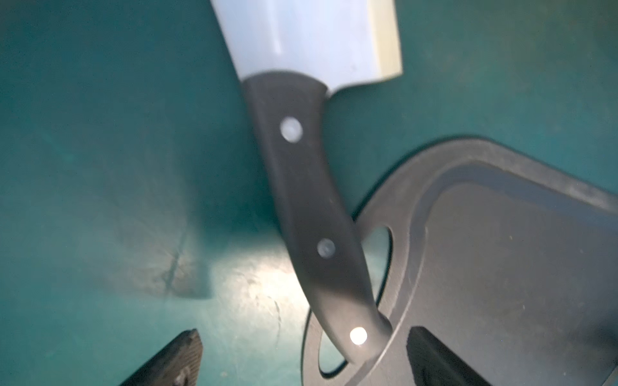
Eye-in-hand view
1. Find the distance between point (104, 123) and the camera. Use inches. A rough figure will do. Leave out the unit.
3
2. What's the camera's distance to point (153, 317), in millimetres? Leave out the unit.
109
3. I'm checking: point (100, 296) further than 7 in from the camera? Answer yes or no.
No.
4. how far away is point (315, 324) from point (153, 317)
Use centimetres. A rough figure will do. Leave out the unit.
9
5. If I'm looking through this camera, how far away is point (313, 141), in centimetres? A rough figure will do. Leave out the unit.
8
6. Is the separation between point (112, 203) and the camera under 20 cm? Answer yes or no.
Yes.
